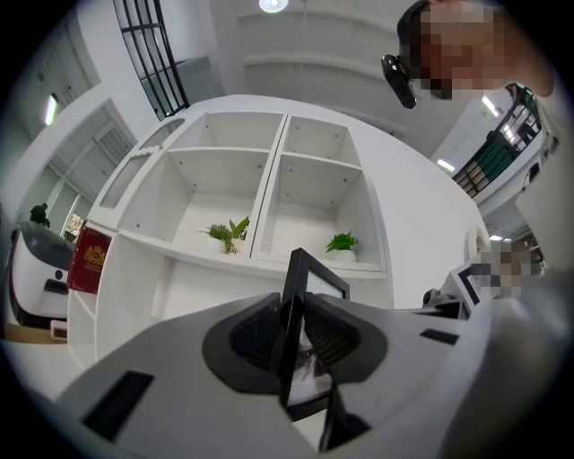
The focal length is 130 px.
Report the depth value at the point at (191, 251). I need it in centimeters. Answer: 23.0 cm
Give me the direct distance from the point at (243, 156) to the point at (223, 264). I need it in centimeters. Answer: 31.9 cm
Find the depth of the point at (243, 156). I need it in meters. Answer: 0.377 m
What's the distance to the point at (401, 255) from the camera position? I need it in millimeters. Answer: 511 mm
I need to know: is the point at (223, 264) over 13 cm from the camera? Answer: yes
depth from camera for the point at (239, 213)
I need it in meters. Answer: 0.531 m
